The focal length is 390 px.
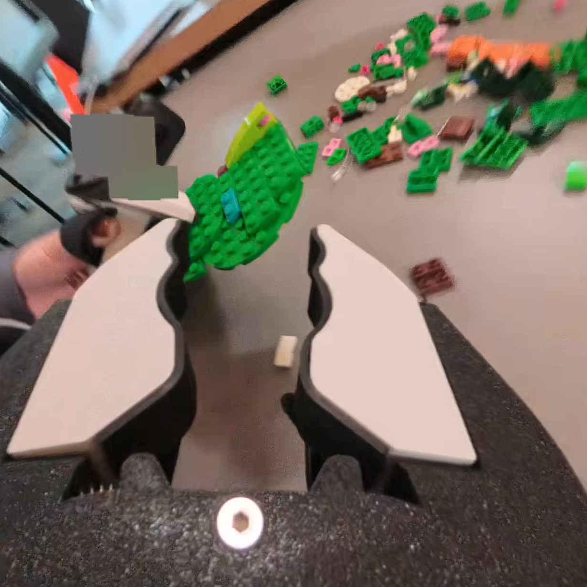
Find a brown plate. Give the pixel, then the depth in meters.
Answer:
(431, 277), 0.202 meters

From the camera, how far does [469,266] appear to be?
7.92 inches

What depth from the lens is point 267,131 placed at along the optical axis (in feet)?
0.552

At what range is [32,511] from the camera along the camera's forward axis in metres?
0.053

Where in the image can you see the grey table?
[531, 294]

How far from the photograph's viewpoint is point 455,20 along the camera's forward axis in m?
0.300

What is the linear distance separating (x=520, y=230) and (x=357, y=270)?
5.29 inches

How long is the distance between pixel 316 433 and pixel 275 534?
0.026m

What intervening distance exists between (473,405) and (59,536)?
2.65 inches

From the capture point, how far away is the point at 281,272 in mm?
244

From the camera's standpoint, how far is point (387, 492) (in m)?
0.071

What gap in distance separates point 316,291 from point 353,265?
15 millimetres

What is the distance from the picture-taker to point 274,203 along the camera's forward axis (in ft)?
0.498

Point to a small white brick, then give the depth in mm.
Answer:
(285, 351), 209 mm

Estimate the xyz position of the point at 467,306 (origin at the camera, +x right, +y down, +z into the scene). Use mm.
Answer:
(78, 4, 191)

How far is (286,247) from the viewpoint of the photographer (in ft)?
0.832

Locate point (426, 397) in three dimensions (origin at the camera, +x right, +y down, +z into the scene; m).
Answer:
(0.023, 0.018, 0.076)
